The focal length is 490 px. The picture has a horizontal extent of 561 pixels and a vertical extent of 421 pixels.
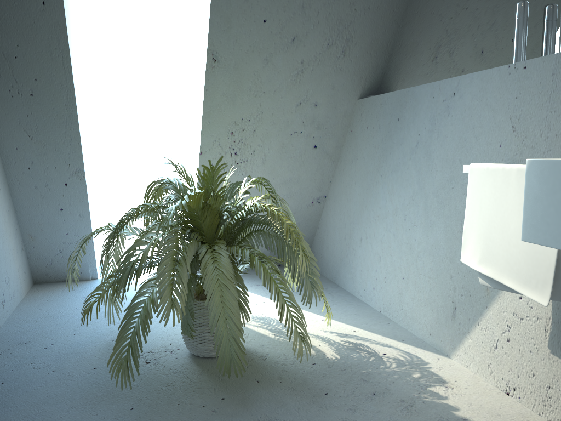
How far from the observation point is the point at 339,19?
257cm

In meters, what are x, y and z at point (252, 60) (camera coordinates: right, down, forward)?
(-0.15, -0.81, 2.62)

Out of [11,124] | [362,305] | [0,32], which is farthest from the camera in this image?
[362,305]

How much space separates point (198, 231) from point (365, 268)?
124 cm

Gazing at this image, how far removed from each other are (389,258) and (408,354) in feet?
1.97

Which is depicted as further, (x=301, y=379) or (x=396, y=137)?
(x=396, y=137)

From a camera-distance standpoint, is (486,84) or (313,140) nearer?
(486,84)

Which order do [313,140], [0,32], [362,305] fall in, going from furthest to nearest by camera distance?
[313,140] → [362,305] → [0,32]

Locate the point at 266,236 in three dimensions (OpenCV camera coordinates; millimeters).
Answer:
(-58, 109, 2033)

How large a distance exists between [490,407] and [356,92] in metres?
1.87

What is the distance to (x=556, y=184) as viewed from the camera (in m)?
1.10

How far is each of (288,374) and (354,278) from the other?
120 cm

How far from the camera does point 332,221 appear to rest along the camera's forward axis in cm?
340

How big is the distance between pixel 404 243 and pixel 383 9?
125cm

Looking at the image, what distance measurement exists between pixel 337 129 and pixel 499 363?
5.61 ft

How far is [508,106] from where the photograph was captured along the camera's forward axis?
5.82ft

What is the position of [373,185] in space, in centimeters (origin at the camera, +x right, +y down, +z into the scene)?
(54, -15, 280)

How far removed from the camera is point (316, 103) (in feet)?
9.54

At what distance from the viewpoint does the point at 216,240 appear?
84.5 inches

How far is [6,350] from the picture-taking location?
226 cm

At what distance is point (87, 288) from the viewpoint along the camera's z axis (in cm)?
329

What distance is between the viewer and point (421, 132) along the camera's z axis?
7.62 ft

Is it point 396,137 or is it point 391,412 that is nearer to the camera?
point 391,412
